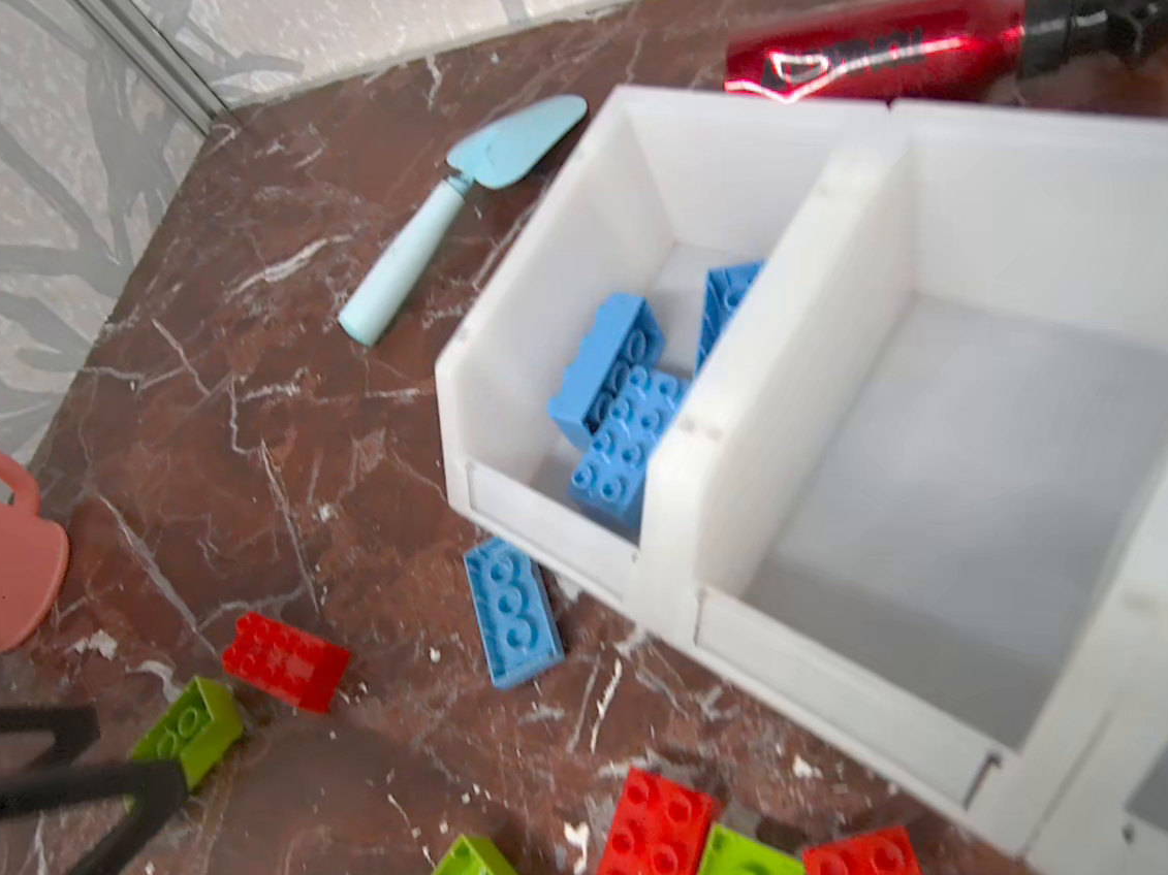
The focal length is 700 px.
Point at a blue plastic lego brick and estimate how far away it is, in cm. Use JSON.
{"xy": [627, 341], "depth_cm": 31.4}
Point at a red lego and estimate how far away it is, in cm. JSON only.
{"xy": [646, 869], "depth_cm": 23.7}
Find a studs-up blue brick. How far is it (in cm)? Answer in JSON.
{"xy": [606, 487], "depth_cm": 29.6}
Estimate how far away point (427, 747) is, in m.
0.32
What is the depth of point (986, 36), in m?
0.28
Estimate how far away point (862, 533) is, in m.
0.26
